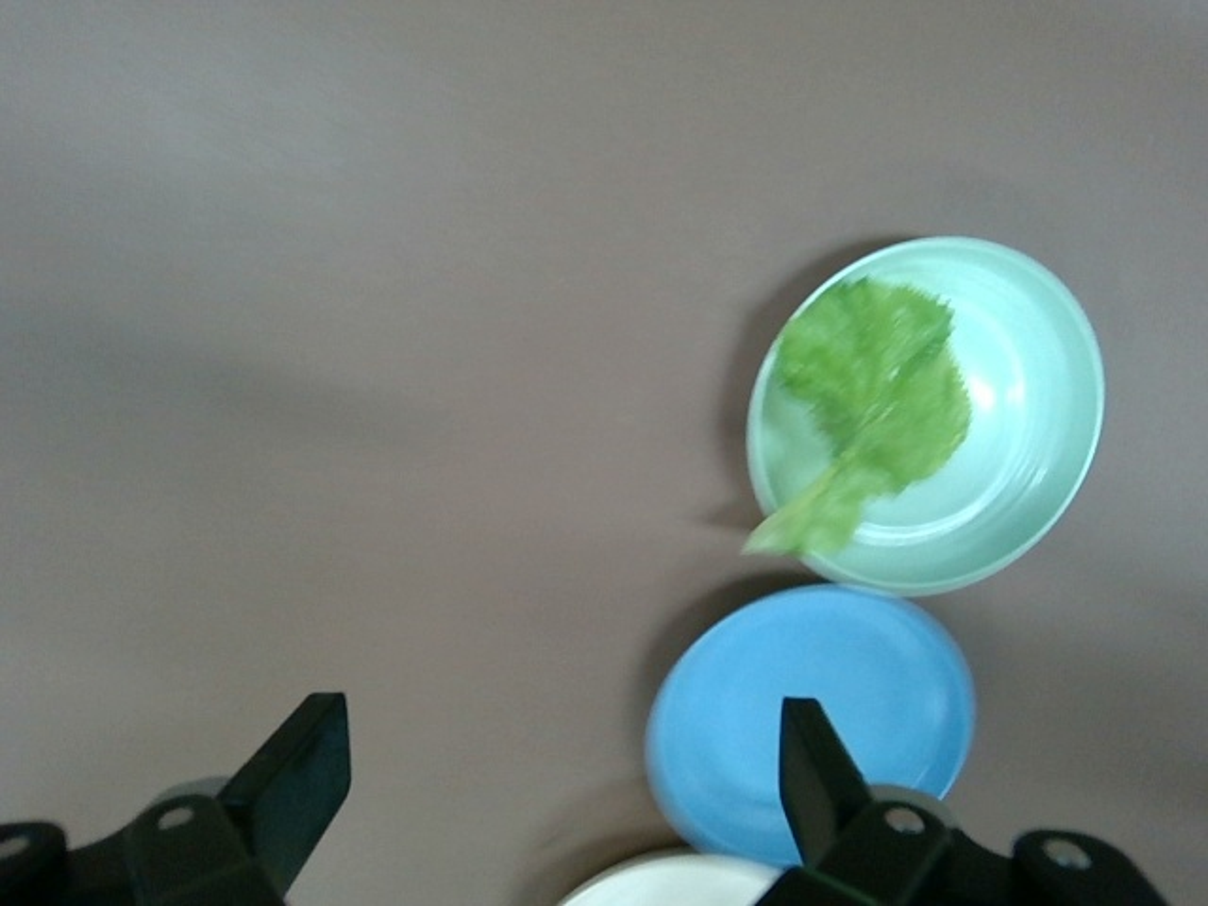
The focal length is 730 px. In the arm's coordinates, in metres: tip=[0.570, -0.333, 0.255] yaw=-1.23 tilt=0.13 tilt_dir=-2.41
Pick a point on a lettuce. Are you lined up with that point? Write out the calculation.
Lettuce: pixel (865, 359)
Spot straight below the gripper: (568, 473)
Error right in the image: about 0.162 m
Error up in the image: about 0.064 m
Image right, in the arm's axes = (cos(yaw), sin(yaw)) = (cos(-1.23), sin(-1.23)) = (0.334, -0.942)
Image up, in the arm's axes = (-sin(yaw), cos(yaw)) = (0.942, 0.334)
Move = error right * image right + error up * image up = 0.162 * (0.334, -0.942) + 0.064 * (0.942, 0.334) = (0.114, -0.131) m
New position = tip + move = (0.570, -0.333) + (0.114, -0.131) = (0.684, -0.464) m
Length of the move = sqrt(0.114^2 + (-0.131)^2) = 0.174 m
Lined up (within 0.02 m)? 0.174 >= 0.02, so no
